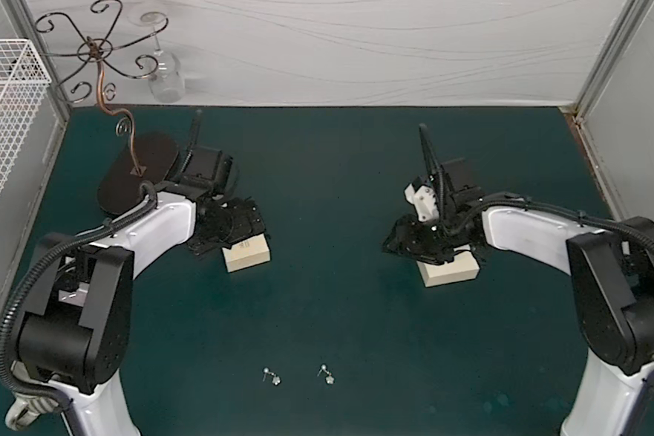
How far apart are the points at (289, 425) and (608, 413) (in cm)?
44.2
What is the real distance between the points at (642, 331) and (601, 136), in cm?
83.3
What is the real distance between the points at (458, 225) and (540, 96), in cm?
65.6
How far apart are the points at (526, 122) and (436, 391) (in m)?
0.68
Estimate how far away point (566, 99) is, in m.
1.31
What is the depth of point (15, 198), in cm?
104.7
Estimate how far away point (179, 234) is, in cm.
67.3
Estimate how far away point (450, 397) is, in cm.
84.3
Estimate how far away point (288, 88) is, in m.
1.22
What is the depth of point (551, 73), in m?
1.22
